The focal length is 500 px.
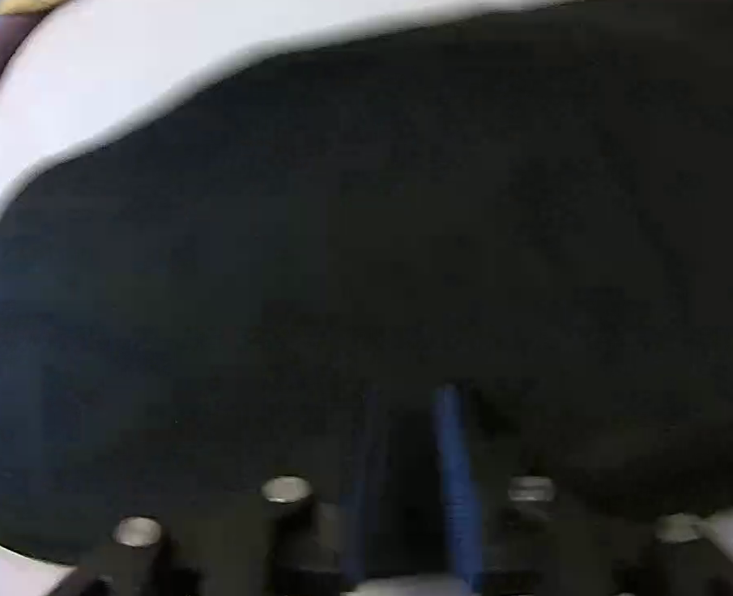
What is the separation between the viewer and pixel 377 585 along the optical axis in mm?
125

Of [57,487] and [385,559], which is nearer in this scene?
[385,559]

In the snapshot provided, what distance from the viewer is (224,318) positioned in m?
0.174

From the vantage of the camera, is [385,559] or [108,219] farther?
[108,219]

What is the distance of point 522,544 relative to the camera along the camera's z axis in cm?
7.1

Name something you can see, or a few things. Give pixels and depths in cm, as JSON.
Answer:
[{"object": "pants", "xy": [444, 205], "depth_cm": 15.3}]

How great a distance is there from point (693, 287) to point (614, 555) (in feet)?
0.265

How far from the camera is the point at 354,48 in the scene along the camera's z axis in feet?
0.682

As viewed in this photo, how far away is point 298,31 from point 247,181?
124mm

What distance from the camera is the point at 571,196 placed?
13.9 centimetres

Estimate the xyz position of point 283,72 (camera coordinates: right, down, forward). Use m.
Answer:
(-0.040, -0.105, 0.218)

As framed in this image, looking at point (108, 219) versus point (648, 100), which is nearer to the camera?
point (648, 100)

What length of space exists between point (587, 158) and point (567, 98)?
2.7 cm

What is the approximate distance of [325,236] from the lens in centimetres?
16.9

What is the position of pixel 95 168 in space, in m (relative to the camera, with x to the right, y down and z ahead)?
(-0.159, -0.072, 0.257)

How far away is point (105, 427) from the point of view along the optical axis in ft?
0.579

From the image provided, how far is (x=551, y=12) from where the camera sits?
173mm

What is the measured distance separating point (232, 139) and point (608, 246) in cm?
16.4
